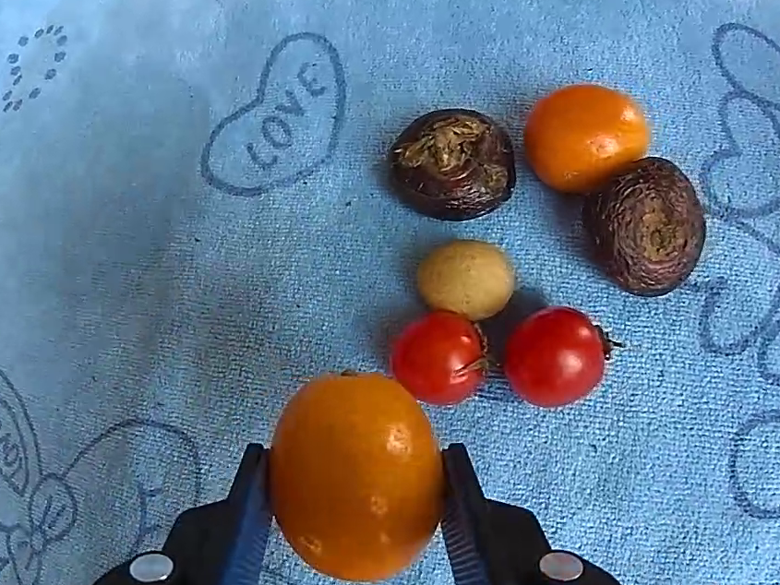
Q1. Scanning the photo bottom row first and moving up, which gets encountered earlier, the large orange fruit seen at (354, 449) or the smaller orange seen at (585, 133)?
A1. The large orange fruit.

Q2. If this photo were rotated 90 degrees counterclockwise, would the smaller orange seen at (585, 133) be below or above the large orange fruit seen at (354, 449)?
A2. Above.

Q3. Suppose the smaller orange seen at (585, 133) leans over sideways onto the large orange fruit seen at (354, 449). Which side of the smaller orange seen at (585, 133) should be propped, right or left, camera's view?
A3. Left.

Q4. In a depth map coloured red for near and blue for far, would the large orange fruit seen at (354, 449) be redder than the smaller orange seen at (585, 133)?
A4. Yes.

